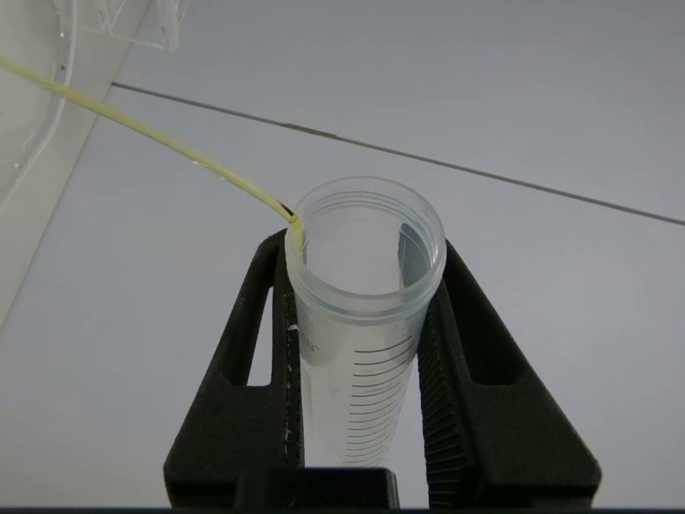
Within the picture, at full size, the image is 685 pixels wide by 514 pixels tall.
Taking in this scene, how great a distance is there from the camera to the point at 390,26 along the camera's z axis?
0.474m

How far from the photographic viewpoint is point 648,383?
15.01 inches

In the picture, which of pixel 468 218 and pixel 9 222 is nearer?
pixel 9 222

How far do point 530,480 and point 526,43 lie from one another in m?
0.527

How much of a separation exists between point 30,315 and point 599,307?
43.6cm

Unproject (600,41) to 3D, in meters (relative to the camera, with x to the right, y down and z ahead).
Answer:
(0.290, -0.243, 0.541)

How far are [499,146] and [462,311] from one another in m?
0.349

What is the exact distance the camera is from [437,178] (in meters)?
0.415

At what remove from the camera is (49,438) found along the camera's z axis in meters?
0.269

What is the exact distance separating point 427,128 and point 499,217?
0.341ft

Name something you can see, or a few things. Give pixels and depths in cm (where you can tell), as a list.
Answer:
- test tube [365,299]
- thin yellow stream [90,106]: 32.8 cm

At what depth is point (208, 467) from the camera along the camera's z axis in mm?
91

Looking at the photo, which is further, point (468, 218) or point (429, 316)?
point (468, 218)

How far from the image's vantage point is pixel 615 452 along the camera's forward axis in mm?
352

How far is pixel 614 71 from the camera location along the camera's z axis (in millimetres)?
527

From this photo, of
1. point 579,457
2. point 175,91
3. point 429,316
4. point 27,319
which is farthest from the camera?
point 175,91

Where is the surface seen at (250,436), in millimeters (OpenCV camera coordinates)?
(-20, 38, 97)

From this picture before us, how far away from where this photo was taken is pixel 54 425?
272 mm
